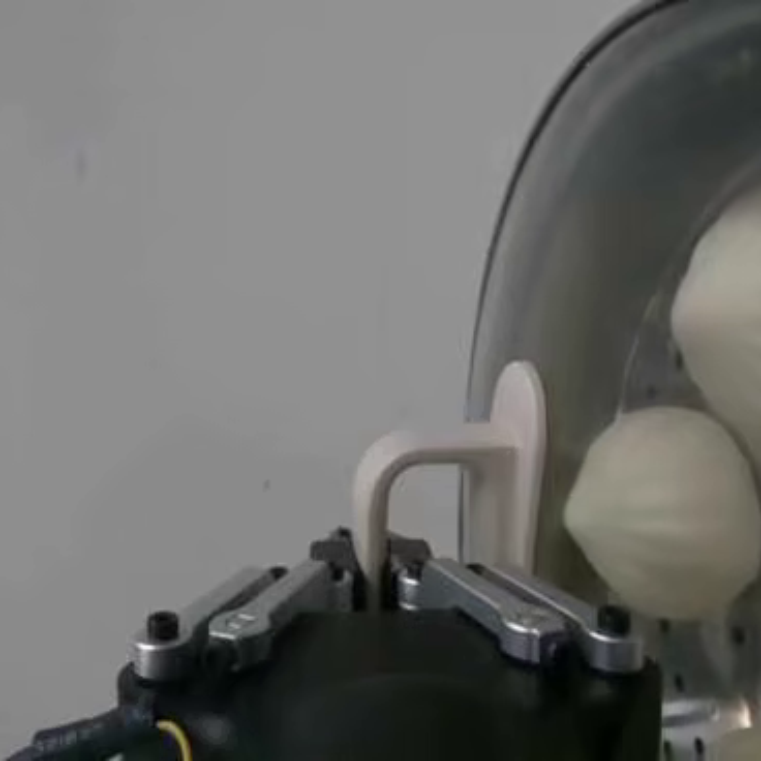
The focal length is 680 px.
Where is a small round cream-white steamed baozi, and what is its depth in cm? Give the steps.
Pixel: (662, 511)
Edge pixels: (600, 573), (740, 453)
Size in the image = √((740 − 600)² + (573 − 453)²) = 184 px
Actual size ≈ 6.4 cm
Distance = focal length × actual size ÷ size in the image = 680 × 6.4 ÷ 184 = 23.7 cm
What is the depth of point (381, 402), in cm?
50.9
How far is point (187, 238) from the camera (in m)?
0.481
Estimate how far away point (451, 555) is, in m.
0.529
